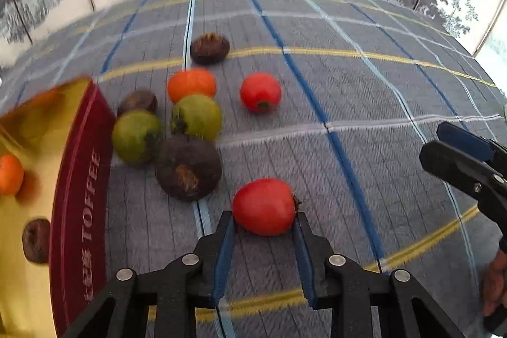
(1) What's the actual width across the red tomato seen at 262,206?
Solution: 0.033 metres
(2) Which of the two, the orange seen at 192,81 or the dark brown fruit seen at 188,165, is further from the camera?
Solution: the orange
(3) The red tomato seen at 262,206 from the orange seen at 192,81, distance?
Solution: 0.101 metres
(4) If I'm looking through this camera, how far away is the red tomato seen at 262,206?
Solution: 0.108 metres
